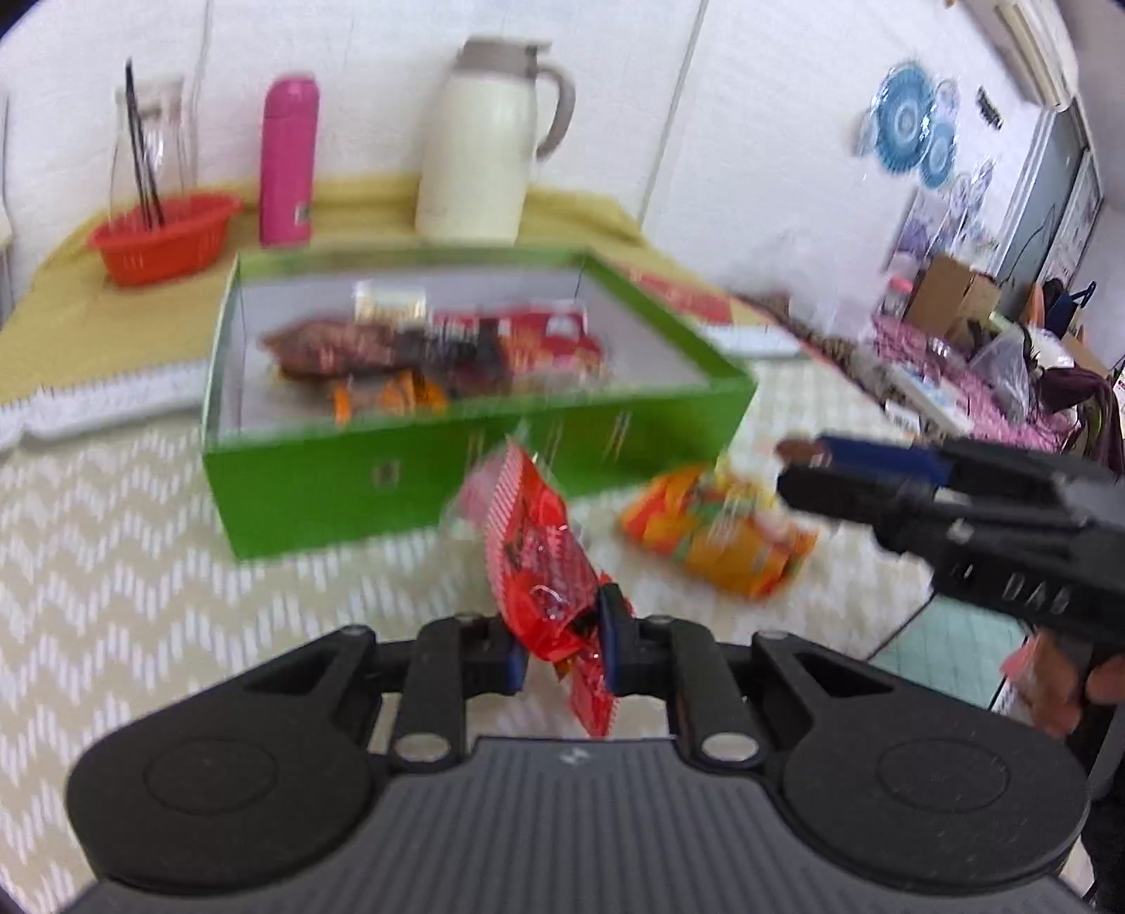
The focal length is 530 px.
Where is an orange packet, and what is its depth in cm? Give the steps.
Location: (716, 538)
Endpoints: (648, 485), (796, 571)
Span in the image = √((796 − 648)² + (571 − 485)²) = 171 px
Real span ≈ 8.8 cm
Depth = focal length × real span / span in the image = 530 × 8.8 / 171 = 27.3 cm
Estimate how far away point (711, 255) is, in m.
0.90
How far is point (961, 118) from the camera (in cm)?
91.8
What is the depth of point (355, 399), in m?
0.24
